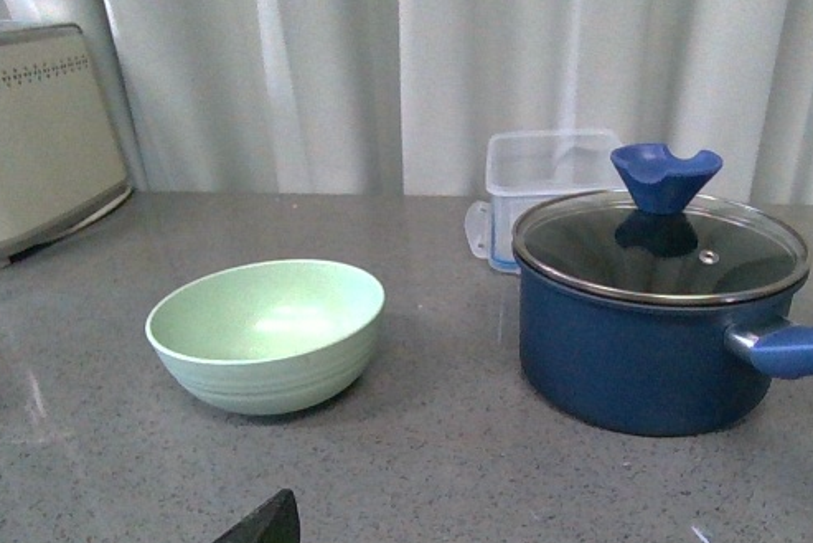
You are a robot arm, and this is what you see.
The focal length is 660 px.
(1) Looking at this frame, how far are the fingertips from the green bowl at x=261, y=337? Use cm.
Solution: 38.2
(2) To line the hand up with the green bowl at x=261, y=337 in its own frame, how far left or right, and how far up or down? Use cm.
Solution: left 17.1, down 13.7
